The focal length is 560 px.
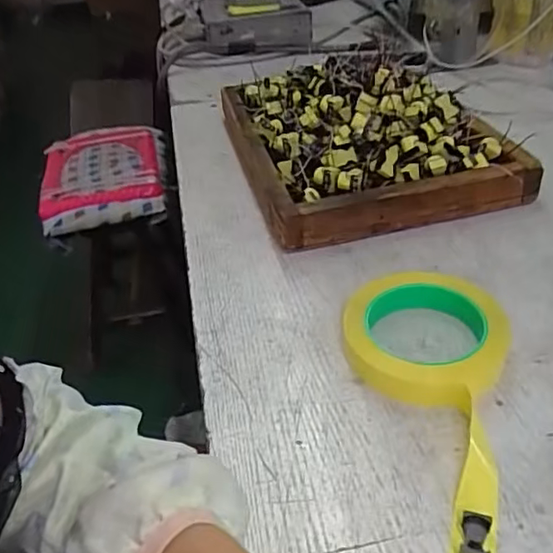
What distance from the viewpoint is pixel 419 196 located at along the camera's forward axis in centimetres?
48.7

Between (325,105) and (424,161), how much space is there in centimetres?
12.6

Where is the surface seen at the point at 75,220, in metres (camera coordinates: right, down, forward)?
(-0.383, -0.106, 1.076)

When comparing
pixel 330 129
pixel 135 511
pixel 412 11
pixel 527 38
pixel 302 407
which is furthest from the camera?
pixel 412 11

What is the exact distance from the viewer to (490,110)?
66.1cm

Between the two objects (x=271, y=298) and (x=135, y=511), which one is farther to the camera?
(x=271, y=298)

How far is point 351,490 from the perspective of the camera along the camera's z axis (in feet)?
1.033

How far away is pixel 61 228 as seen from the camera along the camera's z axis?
107.4cm

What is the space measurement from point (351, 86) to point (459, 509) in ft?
1.395

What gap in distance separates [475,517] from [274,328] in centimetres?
18.8

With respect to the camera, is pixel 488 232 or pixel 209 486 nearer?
pixel 209 486

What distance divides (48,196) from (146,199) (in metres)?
0.199

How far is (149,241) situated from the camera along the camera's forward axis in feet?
4.319

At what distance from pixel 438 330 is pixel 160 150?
1.040 m

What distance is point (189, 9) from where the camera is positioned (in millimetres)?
1112

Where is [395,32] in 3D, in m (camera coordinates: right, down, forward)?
(0.209, -0.429, 0.981)

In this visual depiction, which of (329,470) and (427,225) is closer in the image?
(329,470)

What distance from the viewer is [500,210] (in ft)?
1.705

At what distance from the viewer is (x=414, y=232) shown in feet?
1.657

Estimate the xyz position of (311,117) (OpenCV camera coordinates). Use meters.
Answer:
(0.037, -0.167, 0.590)

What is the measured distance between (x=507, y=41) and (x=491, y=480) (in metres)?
0.686

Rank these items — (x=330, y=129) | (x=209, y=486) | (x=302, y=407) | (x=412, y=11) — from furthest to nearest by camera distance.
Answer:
(x=412, y=11) > (x=330, y=129) > (x=302, y=407) > (x=209, y=486)

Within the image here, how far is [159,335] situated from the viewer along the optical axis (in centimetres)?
144.7
